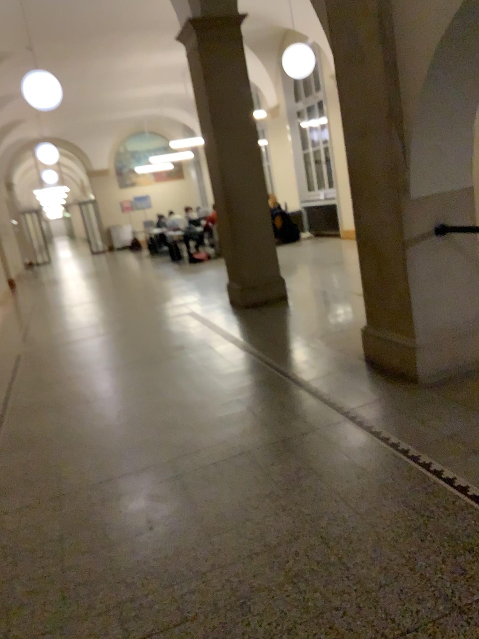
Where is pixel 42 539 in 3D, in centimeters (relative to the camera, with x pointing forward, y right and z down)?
(245, -90, 104)

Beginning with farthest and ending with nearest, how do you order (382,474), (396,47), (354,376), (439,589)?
(354,376) > (396,47) > (382,474) > (439,589)

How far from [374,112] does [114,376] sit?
2.95 metres

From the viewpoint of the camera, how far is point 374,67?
3.13m

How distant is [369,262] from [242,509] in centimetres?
185

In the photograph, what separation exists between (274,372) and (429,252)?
4.77 feet

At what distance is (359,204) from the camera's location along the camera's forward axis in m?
3.56

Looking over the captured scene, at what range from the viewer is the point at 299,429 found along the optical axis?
309cm

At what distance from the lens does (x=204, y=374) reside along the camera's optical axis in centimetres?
433

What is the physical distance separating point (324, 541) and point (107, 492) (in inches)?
47.9

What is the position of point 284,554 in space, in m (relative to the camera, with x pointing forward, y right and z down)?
(2.06, 0.18, 0.93)

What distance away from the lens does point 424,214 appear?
10.8ft

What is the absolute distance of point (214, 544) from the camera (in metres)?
2.19

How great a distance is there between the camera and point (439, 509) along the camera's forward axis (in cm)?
214

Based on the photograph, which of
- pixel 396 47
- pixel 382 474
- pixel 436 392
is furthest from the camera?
pixel 436 392

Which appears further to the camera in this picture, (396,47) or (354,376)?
(354,376)

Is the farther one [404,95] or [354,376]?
[354,376]

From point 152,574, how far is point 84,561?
13.4 inches

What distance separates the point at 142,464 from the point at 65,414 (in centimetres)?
125

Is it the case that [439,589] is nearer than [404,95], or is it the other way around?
[439,589]

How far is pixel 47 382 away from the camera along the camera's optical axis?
189 inches

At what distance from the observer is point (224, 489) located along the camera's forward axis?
259 centimetres

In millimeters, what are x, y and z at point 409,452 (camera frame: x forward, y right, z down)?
(2602, 831, 678)
